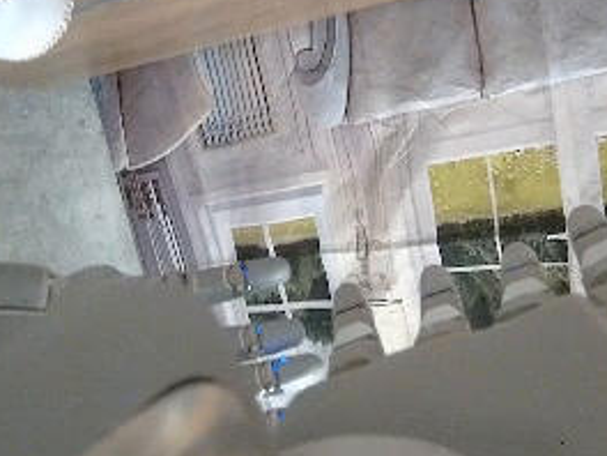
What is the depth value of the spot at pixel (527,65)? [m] 0.531 meters.
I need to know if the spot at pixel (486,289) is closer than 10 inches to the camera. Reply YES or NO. NO.
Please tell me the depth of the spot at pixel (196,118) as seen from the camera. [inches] 31.9 inches.
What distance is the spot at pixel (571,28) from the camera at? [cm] 50.0 centimeters.
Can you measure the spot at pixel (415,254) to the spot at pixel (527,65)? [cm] 25.0 centimeters.
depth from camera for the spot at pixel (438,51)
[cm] 58.7 centimeters.
